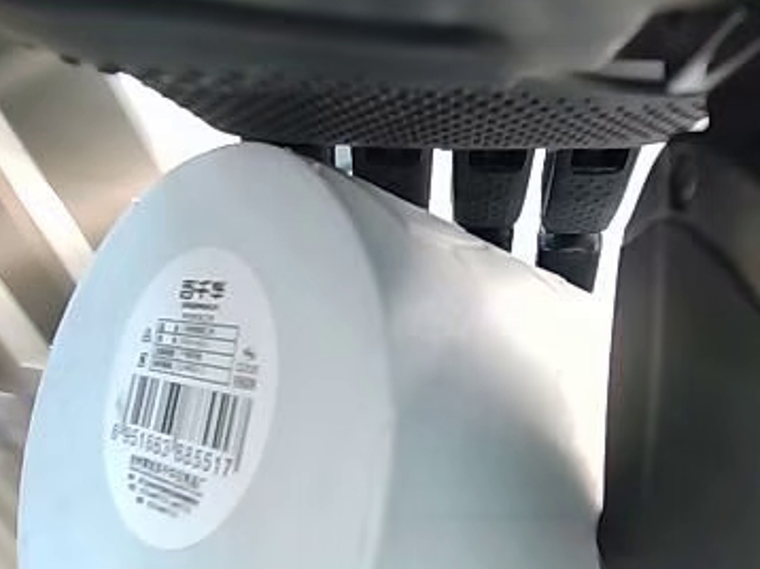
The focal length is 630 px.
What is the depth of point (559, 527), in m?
0.071
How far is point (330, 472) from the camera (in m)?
0.057
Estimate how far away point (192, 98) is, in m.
0.073
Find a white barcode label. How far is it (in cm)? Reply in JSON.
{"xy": [192, 391], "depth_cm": 7.0}
